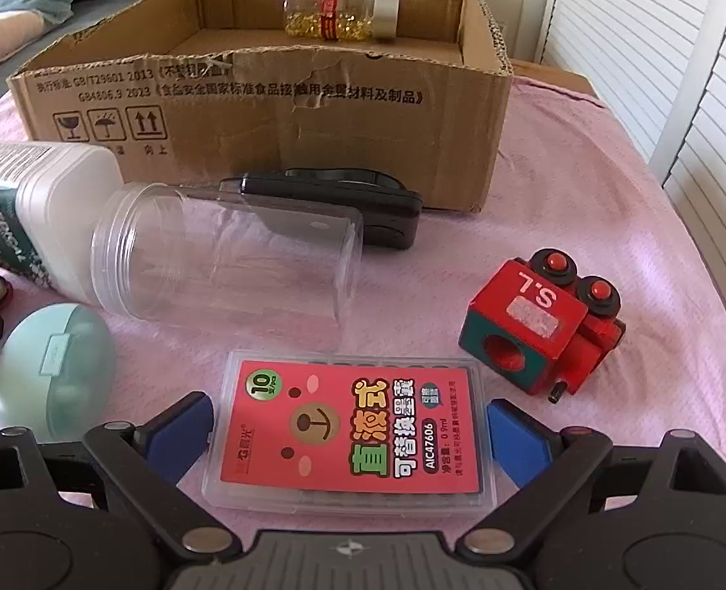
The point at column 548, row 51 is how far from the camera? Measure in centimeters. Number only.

107.7

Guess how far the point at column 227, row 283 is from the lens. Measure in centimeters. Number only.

15.4

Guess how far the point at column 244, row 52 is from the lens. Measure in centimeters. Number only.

17.5

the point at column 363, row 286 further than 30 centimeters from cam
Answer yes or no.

no

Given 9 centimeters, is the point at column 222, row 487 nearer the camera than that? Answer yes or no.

no

